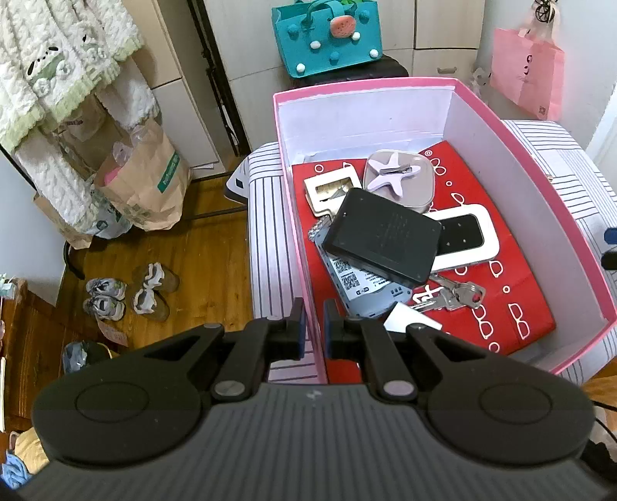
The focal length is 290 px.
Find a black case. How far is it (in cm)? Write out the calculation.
Pixel: (382, 240)
Edge pixels: (334, 217), (434, 260)
Size in the image = √((434 − 334)² + (260 − 217)²) = 109 px
Actual size ≈ 9.2 cm
Depth = focal length × actual size ÷ size in the image = 290 × 9.2 ÷ 109 = 24.5 cm
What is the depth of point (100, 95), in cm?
70.5
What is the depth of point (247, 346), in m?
0.078
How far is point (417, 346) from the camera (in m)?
0.076
